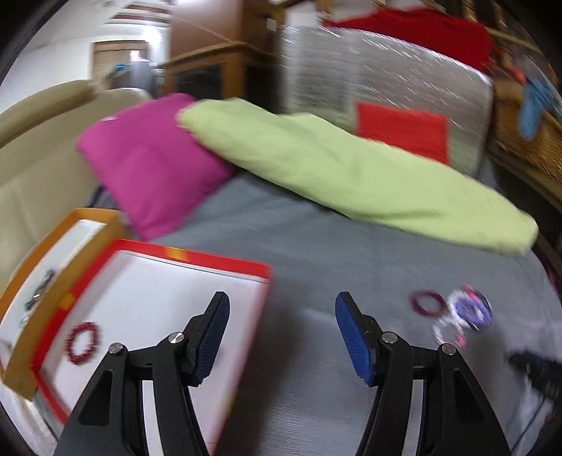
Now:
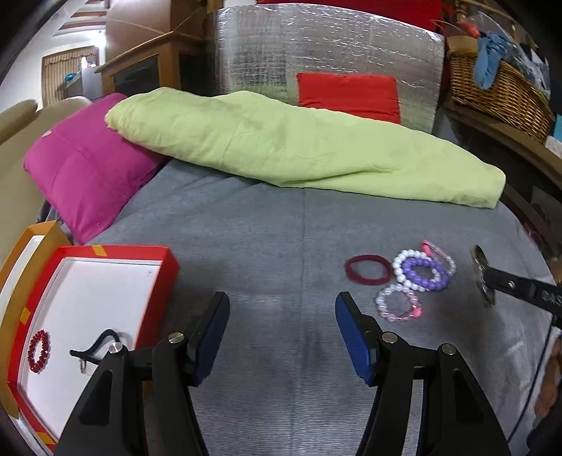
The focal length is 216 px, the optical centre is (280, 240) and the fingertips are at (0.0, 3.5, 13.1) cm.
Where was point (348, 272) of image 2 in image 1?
[413, 304]
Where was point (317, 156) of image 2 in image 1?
[385, 194]
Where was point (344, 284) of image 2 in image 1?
[409, 314]
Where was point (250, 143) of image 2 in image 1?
[329, 173]
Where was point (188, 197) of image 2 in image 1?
[266, 214]
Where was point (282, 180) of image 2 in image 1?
[354, 212]
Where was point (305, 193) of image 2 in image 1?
[374, 228]
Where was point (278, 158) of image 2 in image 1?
[352, 192]
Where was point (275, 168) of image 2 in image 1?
[349, 200]
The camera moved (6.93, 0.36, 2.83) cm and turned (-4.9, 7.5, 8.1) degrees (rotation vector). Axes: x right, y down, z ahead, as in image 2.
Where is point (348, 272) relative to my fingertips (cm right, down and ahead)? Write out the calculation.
In image 1: (413, 304)
Lens distortion: too large to triangulate
Estimated depth ≈ 21.8 cm
Right of the camera ≈ 7.2 cm
Down from the camera ≈ 3.3 cm
From the fingertips = (right, down, depth) − fingertips = (7.2, 3.3, 21.8) − (0.0, 3.5, 13.1) = (7.2, -0.2, 8.7) cm
Between the fingers? no
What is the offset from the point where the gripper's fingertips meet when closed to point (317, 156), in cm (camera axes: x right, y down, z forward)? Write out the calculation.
In image 1: (385, 194)
Lens distortion: too large to triangulate
Estimated depth ≈ 32.8 cm
Right of the camera ≈ 5.9 cm
Down from the camera ≈ -13.7 cm
From the fingertips = (right, down, depth) − fingertips = (5.9, -13.7, 32.8) − (0.0, 3.5, 13.1) = (5.9, -17.2, 19.7) cm
Between the fingers? no
